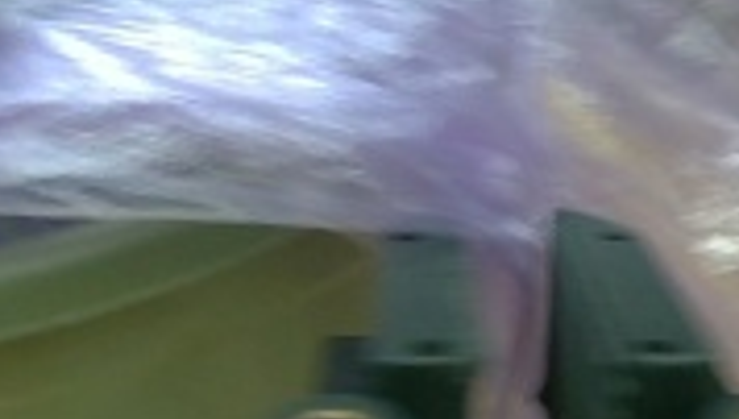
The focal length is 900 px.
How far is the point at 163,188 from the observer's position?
108 mm

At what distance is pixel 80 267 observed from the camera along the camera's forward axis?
0.106m

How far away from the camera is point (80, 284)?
0.107 m

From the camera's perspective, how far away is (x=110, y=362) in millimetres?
132
